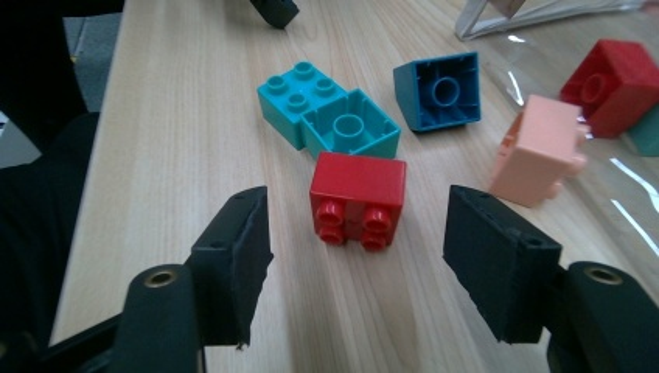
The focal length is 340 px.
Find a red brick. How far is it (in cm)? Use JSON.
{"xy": [358, 199], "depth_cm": 11.2}
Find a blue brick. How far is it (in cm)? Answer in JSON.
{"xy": [440, 92], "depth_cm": 16.3}
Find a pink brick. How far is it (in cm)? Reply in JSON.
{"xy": [540, 153], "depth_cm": 12.0}
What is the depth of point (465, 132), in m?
0.17
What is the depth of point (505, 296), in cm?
7.2
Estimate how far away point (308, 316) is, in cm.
12.2
